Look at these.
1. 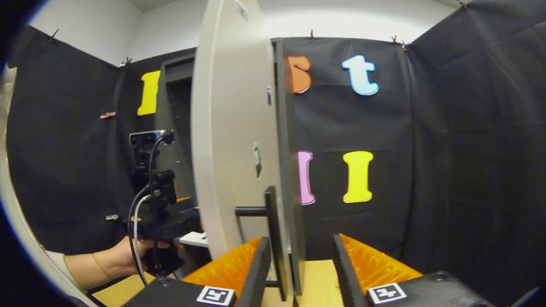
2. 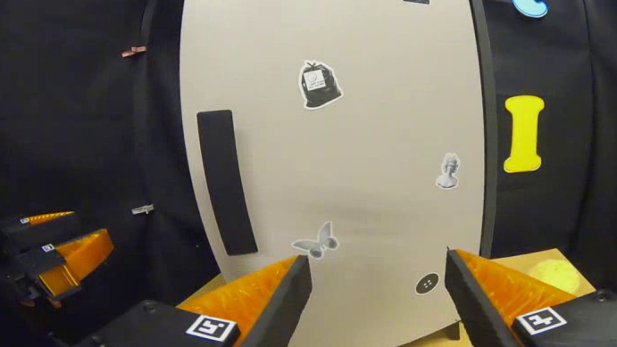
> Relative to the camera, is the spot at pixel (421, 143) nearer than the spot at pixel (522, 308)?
No
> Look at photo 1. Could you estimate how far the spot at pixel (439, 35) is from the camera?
The z-distance from the camera to the spot at pixel (439, 35) is 571 mm.
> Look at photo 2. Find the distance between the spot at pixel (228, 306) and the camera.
The spot at pixel (228, 306) is at a depth of 104 mm.
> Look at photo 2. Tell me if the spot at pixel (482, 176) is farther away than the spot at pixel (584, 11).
No
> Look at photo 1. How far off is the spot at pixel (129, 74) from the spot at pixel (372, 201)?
Going straight from the spot at pixel (372, 201) to the spot at pixel (129, 74) covers 1582 mm.
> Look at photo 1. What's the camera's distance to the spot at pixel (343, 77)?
In camera coordinates, the spot at pixel (343, 77) has a depth of 1010 mm.
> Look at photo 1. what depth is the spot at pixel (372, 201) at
Looking through the camera, the spot at pixel (372, 201) is about 1046 mm away.
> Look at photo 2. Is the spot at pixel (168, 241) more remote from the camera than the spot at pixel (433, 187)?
Yes
